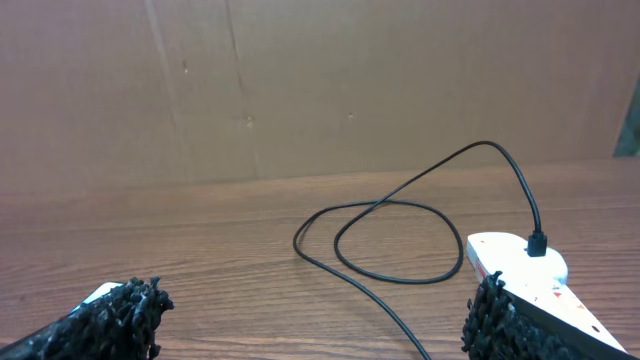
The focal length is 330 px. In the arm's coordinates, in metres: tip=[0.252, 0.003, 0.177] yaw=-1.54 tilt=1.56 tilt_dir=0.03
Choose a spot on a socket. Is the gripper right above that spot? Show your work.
Socket: at (520, 265)
Spot straight below the gripper: below the picture
Gap right in the picture ≈ 0.163 m
Gap up in the picture ≈ 0.148 m
Picture right, in the arm's axes = (cos(yaw), sin(yaw)) = (cos(-1.54), sin(-1.54)) = (0.031, -1.000)
Picture up, in the arm's axes = (-sin(yaw), cos(yaw)) = (1.000, 0.031)
Move = gap right × picture right + gap up × picture up = 0.163 × (0.031, -1.000) + 0.148 × (1.000, 0.031) = (0.153, -0.158) m
Goal = tip + move = (0.252, 0.003) + (0.153, -0.158) = (0.405, -0.155) m
Distance to move = √(0.153² + (-0.158)²) = 0.220 m
Lined up (within 0.02 m)? 0.220 ≥ 0.02, so no
